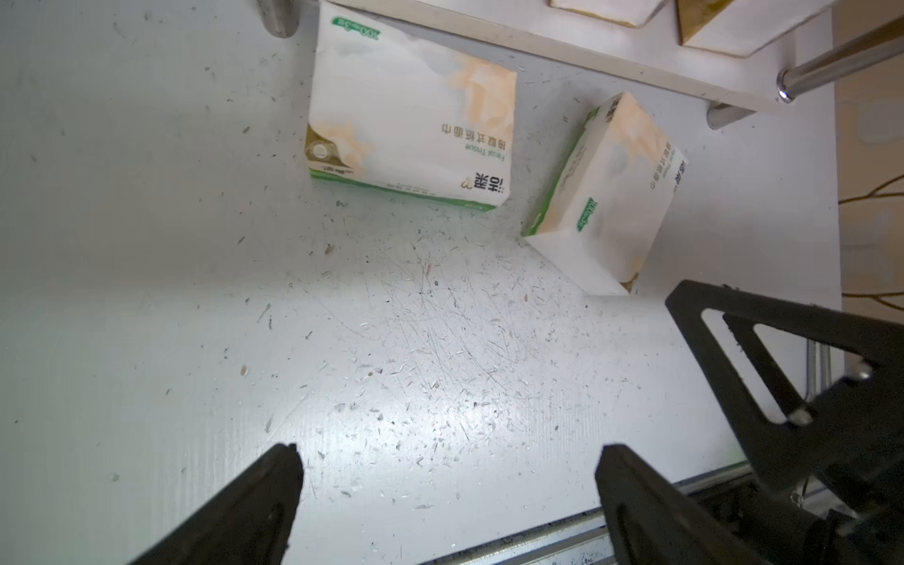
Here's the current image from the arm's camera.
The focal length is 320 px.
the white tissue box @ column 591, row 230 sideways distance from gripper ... 10.7 centimeters right
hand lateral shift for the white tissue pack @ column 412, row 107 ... 2.3 centimeters left
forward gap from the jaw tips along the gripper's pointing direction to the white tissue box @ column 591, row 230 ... 16.8 centimeters
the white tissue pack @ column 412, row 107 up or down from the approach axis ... up
